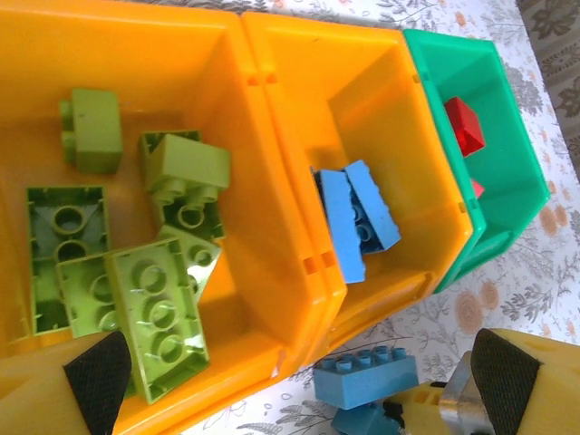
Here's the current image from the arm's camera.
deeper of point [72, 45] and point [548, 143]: Point [548, 143].
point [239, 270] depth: 7.9 inches.
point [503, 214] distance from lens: 12.3 inches.
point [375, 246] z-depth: 9.9 inches.
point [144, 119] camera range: 8.1 inches.
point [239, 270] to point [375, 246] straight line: 4.1 inches.
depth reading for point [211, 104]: 7.3 inches.
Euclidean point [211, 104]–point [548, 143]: 20.2 inches.
